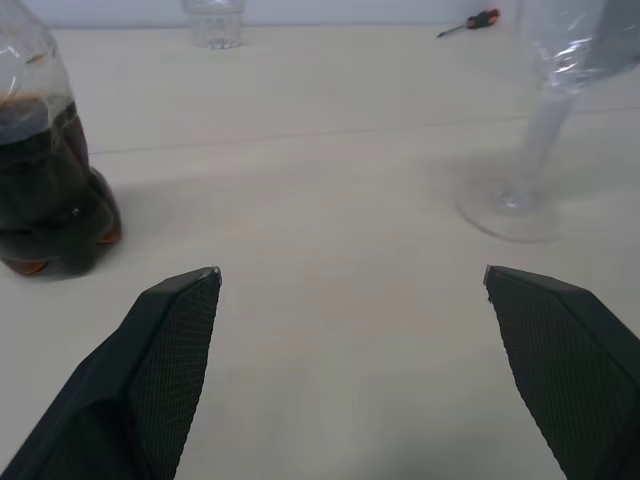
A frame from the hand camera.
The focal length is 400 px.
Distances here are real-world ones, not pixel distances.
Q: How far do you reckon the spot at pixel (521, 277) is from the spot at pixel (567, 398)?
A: Approx. 2.7 centimetres.
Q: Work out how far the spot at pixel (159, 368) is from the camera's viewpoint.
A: Approx. 6.6 centimetres.
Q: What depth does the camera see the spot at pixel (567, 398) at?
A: Approx. 7.0 centimetres.
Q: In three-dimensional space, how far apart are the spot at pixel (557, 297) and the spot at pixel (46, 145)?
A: Approx. 19.2 centimetres.
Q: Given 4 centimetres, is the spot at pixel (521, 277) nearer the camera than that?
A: No.
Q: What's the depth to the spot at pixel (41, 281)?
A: Approx. 19.9 centimetres.
